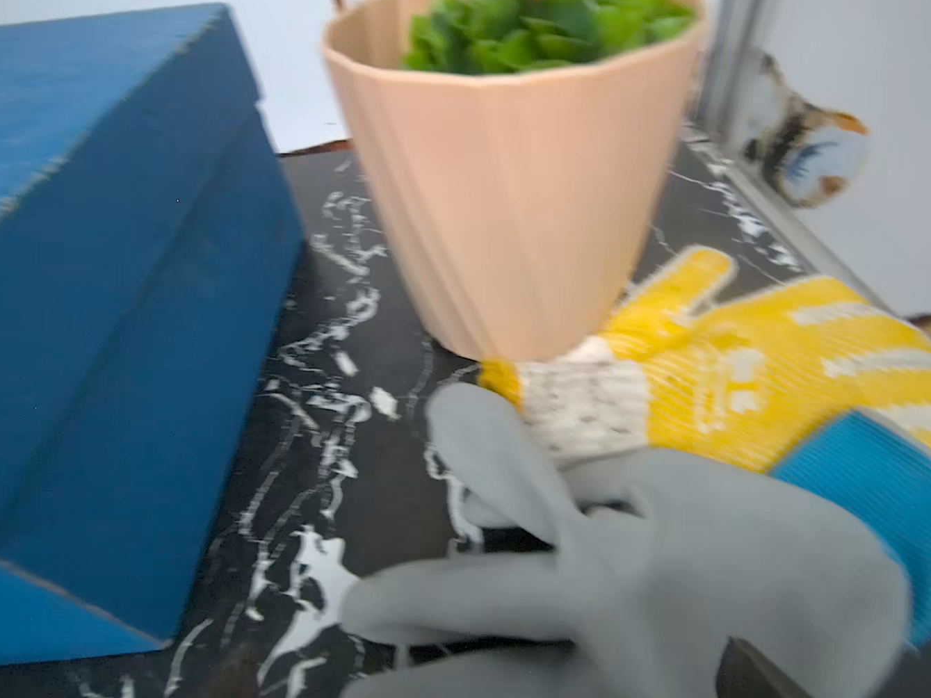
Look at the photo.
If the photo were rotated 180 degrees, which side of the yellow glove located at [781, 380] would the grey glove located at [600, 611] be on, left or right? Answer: right
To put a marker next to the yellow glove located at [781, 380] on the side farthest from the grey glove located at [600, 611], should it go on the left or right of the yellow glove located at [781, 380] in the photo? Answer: right
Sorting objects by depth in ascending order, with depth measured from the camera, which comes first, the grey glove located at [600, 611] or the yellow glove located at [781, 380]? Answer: the grey glove
